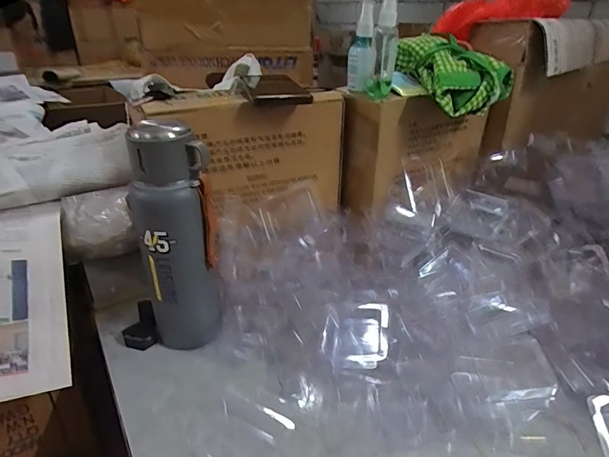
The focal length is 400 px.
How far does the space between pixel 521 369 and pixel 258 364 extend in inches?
11.52

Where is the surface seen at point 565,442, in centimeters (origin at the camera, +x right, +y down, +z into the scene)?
(26.4, 21.7, 40.6)

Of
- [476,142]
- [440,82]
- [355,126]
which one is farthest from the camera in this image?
[476,142]

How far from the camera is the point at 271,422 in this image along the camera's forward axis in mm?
419

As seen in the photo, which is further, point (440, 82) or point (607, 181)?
point (607, 181)

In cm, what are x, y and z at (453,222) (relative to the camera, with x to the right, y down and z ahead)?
(23.2, -0.9, 62.3)

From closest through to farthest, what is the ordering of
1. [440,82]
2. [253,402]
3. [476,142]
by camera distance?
1. [253,402]
2. [440,82]
3. [476,142]

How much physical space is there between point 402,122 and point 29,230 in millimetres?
518

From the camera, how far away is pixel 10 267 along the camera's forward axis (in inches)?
18.24

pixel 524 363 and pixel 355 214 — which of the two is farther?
pixel 355 214

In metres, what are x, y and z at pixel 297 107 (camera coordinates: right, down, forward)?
(-0.009, -0.166, 0.548)

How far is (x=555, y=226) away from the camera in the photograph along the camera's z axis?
61.6 cm

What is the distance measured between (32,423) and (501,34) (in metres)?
0.98

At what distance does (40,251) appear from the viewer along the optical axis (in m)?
0.48

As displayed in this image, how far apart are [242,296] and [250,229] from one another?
0.09 m

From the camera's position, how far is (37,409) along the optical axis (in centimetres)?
60.4

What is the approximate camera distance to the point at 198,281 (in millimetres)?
479

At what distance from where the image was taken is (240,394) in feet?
1.48

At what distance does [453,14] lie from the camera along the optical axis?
0.74 metres

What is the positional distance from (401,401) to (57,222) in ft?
1.52

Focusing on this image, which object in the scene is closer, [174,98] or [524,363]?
[524,363]

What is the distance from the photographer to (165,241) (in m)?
0.43

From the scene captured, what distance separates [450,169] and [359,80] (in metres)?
0.23
